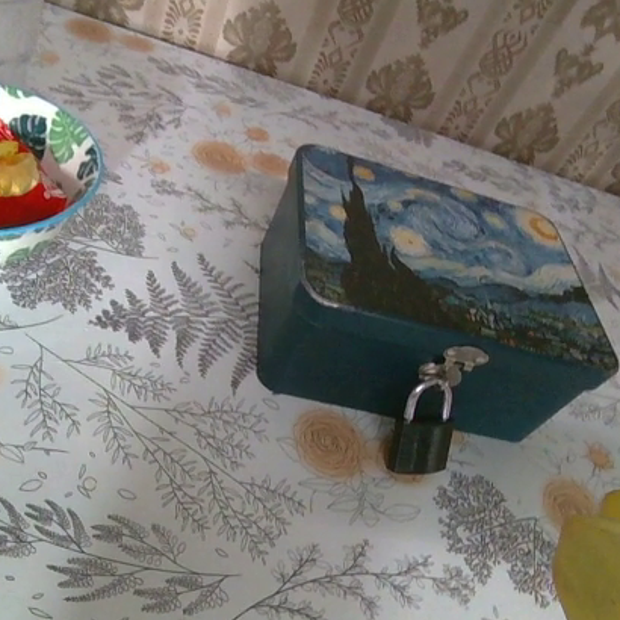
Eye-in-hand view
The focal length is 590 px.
Operator: After the wrist spins the camera 180 degrees about its viewing axis, where does the padlock appear, right or left?
Robot: left
Operator: Would the padlock sit on the right once the photo is rotated through 180 degrees?
Robot: no
